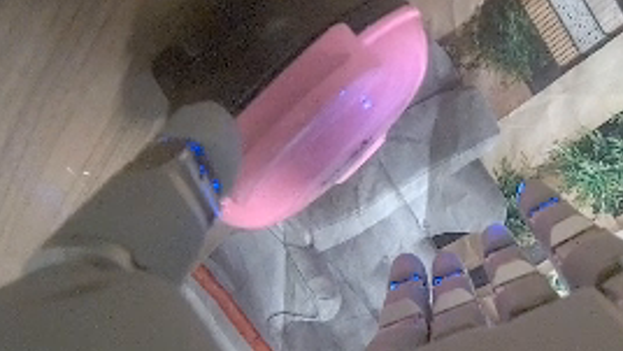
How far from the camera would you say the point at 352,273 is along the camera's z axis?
2.849 feet

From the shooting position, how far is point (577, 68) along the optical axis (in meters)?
0.57

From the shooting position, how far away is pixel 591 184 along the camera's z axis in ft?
1.99

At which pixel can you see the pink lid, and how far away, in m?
[324,110], 0.172 m

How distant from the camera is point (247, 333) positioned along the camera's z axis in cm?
106.9

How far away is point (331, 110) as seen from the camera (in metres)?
0.17

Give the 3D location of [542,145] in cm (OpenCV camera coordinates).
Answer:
(29.5, -3.6, 61.9)

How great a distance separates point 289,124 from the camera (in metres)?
0.17

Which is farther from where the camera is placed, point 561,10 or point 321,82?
point 561,10

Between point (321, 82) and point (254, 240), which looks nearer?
point (321, 82)

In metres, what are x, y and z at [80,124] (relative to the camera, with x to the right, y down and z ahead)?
(-0.080, -0.017, 0.219)

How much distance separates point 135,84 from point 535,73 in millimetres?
510

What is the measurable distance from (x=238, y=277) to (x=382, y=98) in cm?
87.5

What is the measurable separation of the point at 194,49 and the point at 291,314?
2.638 ft

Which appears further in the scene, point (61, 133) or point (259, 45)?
point (61, 133)

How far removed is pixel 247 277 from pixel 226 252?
58mm

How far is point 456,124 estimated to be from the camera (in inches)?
26.92

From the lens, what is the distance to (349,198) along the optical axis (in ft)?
2.70
